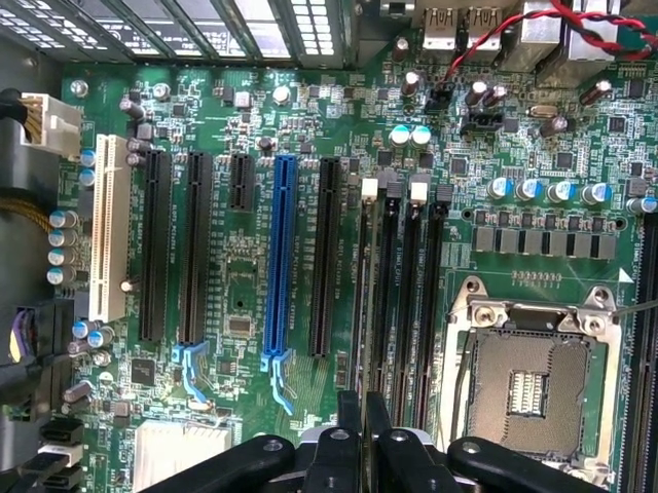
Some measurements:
The camera sees point (160, 247) at a depth of 19.3 cm.
The real-world distance between the empty processor socket @ (529, 386) and the ram @ (367, 296) is approximately 8.5 cm.
Point (380, 368) and point (160, 247) sit about 11.9 cm from each other.
Seen from the camera, point (652, 362) lies at a depth of 17.6 cm.
The camera is separated from the empty processor socket @ (529, 386) by 18.4 cm.
Measured from the camera, the ram @ (367, 296) is 18.7 cm away.
